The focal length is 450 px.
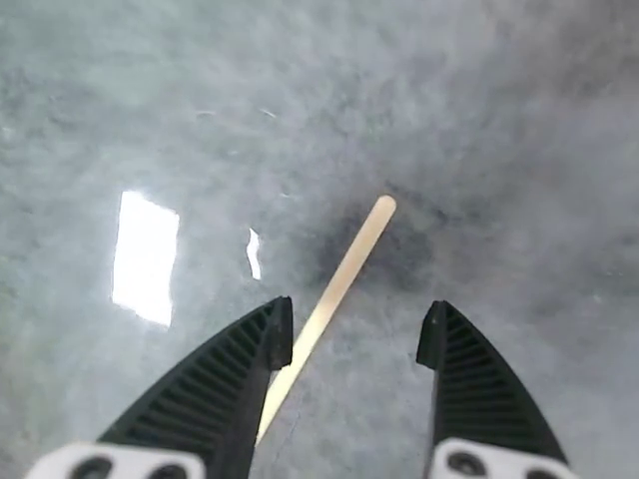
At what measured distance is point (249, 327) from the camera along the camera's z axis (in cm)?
11.5

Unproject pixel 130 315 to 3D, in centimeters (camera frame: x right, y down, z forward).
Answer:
(-6.2, 2.4, 14.1)

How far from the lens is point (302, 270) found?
0.14 metres

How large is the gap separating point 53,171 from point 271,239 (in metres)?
0.07

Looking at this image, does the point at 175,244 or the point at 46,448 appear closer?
the point at 175,244

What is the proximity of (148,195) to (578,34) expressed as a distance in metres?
0.12

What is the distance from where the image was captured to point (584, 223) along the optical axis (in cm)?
12.9

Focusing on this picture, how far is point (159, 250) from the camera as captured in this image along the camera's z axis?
0.445ft

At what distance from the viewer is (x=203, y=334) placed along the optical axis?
142mm

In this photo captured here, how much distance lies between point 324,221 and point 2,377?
0.12m

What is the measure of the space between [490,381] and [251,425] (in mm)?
51

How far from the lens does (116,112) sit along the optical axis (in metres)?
0.12

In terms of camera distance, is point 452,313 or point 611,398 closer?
point 452,313

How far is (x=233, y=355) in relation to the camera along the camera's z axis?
0.10 meters

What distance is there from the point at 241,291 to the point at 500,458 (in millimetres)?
88

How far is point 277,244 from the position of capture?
13.4 centimetres

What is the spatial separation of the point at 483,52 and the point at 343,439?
12.5 cm

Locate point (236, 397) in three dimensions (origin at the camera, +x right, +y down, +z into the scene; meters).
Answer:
(-0.019, 0.032, 0.091)

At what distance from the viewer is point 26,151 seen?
12.9 centimetres

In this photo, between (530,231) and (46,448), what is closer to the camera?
(530,231)

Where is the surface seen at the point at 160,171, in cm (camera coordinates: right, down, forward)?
(-4.8, -2.0, 12.9)
